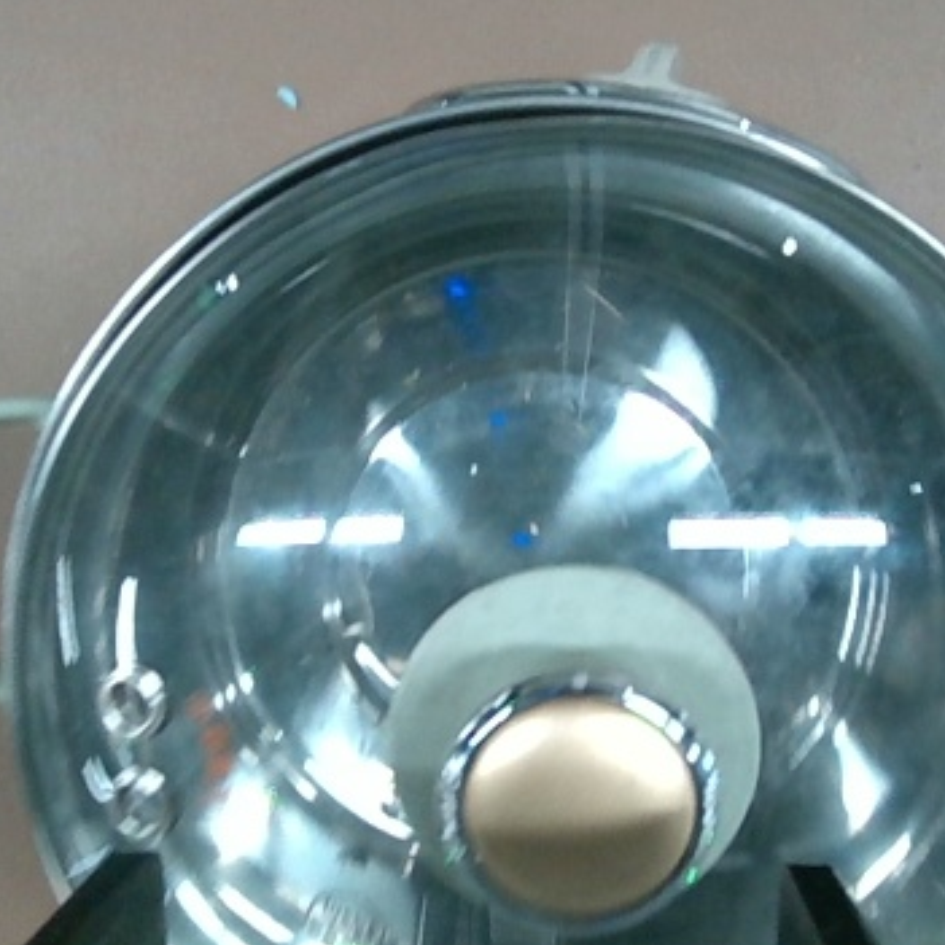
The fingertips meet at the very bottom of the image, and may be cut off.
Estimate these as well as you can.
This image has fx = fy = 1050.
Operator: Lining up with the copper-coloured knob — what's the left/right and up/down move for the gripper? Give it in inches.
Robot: right: 0.7; up: 0.7
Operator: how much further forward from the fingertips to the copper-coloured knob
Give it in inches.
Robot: 0.4
